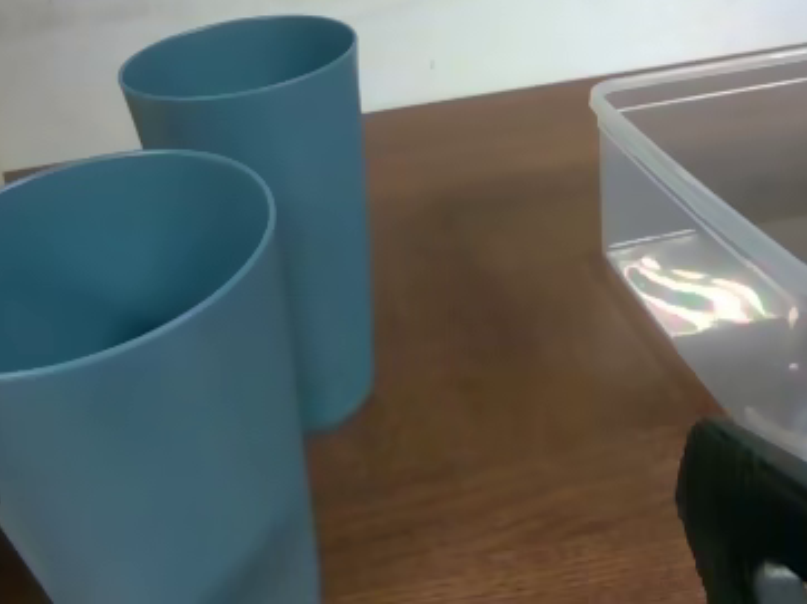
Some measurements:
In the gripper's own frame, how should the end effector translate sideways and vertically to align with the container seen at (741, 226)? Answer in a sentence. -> Go 14.5 centimetres to the right and 4.9 centimetres down.
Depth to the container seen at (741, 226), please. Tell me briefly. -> Looks like 25.9 centimetres.
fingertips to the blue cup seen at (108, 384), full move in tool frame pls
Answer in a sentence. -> In the end effector's own frame, reaching the blue cup seen at (108, 384) takes a move of 4.6 centimetres to the left, 2.4 centimetres down and 4.3 centimetres forward.
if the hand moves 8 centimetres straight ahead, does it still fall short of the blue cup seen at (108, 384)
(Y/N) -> N
